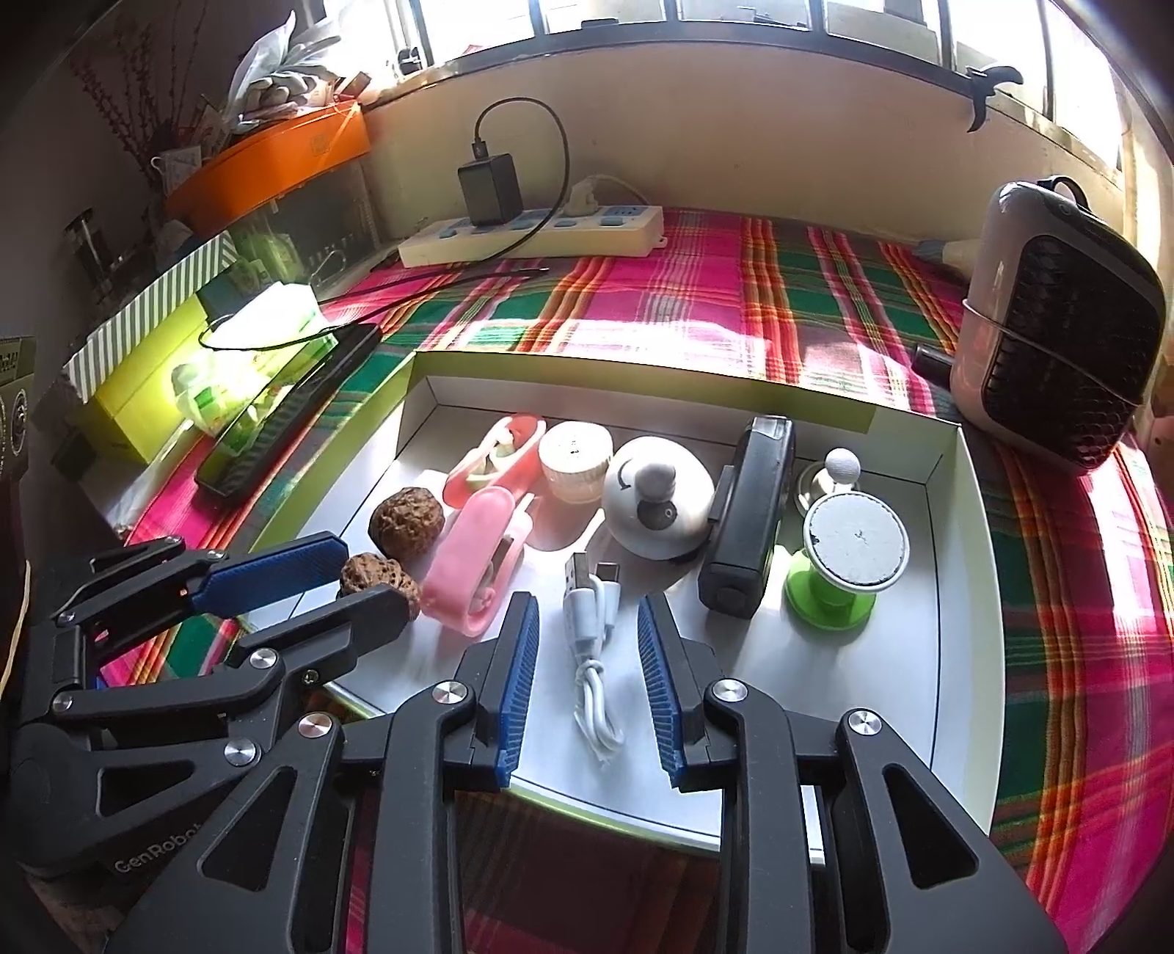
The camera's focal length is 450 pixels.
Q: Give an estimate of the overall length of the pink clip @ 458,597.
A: 4.7 cm
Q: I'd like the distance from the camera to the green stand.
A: 12.5 cm
